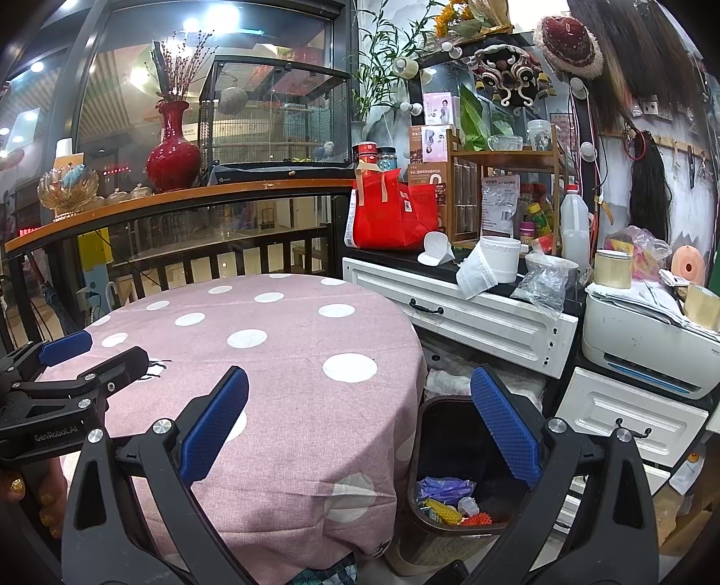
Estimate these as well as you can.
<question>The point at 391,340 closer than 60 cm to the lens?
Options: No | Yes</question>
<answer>Yes</answer>
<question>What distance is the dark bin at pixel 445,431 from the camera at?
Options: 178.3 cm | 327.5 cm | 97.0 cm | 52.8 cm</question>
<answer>52.8 cm</answer>
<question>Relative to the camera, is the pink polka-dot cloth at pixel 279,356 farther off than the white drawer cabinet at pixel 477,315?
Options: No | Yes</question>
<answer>No</answer>
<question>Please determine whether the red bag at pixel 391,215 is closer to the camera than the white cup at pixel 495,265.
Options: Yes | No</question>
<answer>No</answer>
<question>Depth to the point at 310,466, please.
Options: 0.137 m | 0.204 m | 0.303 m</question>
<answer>0.204 m</answer>
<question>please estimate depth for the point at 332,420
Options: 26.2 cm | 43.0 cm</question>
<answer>26.2 cm</answer>
